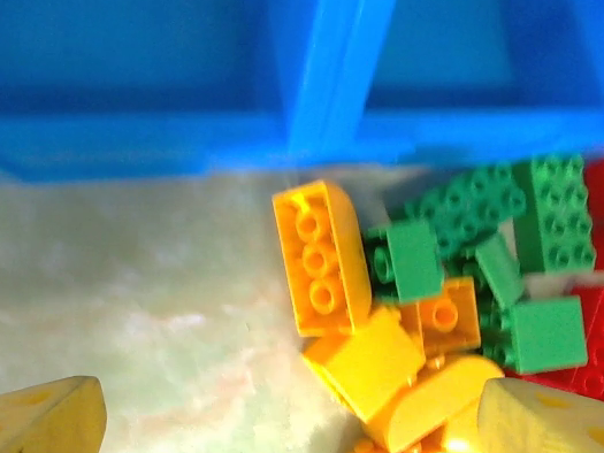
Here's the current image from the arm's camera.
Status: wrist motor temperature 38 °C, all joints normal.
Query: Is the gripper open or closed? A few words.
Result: It is open.
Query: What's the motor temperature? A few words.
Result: 38 °C
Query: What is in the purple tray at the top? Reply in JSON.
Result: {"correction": "The tray at the top is blue, not purple", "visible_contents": "none"}
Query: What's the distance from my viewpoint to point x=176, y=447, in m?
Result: 0.196 meters
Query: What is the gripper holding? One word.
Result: Nothing
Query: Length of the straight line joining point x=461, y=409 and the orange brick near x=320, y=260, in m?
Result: 0.090 meters
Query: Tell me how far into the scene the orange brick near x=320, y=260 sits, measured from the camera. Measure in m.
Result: 0.203 meters
